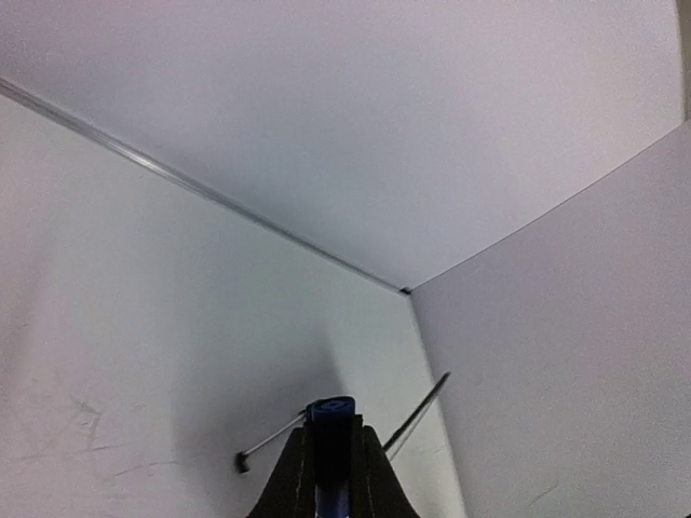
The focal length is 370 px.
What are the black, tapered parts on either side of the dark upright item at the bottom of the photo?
They are the fingers of the gripper.
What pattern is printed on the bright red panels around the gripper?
The panels are not bright red or patterned; they are plain and whitish or pale grey.
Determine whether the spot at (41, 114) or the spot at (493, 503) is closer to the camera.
the spot at (41, 114)
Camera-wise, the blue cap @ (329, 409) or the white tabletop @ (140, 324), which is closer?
the blue cap
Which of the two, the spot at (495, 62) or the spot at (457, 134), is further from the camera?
the spot at (457, 134)
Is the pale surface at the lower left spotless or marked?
It is marked, with some faint smudges or lines on it.
